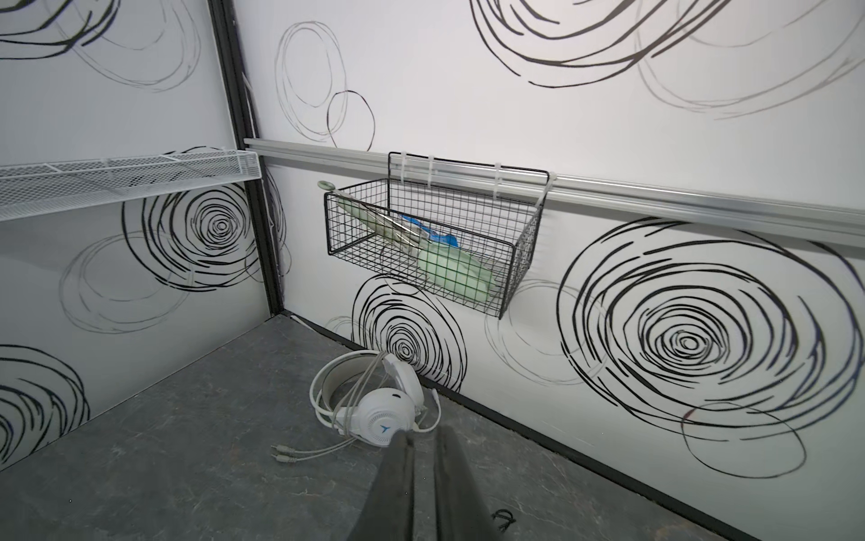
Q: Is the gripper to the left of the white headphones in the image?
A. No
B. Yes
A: A. No
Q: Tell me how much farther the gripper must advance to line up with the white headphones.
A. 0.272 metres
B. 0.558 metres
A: A. 0.272 metres
